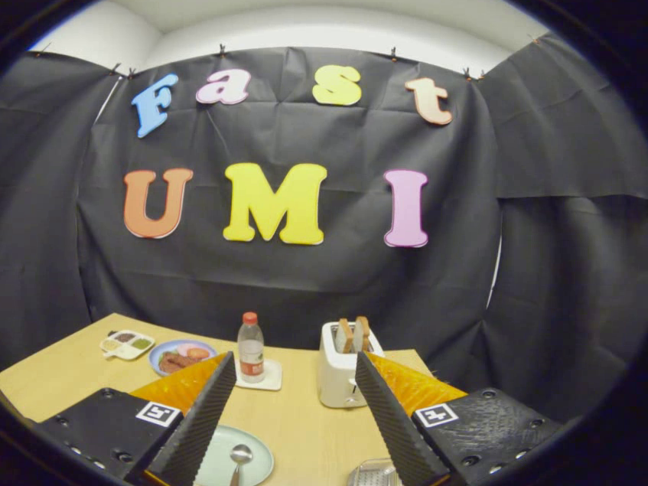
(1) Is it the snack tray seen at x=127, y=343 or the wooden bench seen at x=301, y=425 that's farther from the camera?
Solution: The snack tray.
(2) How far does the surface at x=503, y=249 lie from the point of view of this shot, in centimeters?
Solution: 77.3 cm.
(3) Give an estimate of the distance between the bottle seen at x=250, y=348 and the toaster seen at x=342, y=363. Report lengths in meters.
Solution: 0.207 m.
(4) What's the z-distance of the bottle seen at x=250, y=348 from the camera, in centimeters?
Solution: 48.0 cm.
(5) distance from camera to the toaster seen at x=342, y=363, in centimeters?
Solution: 41.7 cm.
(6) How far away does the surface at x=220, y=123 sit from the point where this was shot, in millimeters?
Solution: 784 mm.
